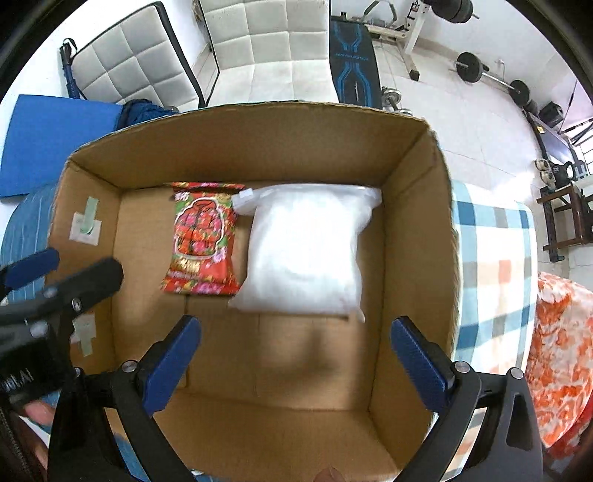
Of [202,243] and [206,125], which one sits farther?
[202,243]

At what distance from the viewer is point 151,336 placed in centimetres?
20.9

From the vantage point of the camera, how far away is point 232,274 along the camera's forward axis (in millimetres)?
209

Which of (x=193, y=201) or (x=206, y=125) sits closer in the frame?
(x=206, y=125)

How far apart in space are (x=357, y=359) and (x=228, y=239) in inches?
6.74

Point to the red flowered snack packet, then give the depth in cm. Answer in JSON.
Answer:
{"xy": [202, 241], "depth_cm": 19.1}

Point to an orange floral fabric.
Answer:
[560, 352]

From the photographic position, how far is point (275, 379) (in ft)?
0.675

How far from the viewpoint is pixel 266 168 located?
0.191 meters

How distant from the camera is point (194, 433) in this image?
140mm

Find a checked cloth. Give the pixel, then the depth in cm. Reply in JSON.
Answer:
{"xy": [489, 260], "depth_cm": 21.3}

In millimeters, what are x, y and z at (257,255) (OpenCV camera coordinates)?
(-29, 3, 160)

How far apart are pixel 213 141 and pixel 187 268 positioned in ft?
0.372

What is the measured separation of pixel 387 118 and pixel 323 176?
0.294 feet

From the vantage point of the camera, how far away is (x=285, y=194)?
0.563 feet

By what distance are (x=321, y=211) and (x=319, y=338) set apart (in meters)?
0.123

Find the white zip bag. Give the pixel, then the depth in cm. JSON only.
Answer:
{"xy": [308, 248], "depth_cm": 15.7}

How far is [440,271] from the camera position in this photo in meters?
0.122

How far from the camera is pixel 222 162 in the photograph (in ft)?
0.589

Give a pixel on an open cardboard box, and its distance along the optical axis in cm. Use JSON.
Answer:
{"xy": [415, 208], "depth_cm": 15.3}

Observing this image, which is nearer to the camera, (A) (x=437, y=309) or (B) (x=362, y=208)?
(A) (x=437, y=309)

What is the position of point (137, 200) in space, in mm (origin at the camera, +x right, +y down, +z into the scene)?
(-198, -64, 225)
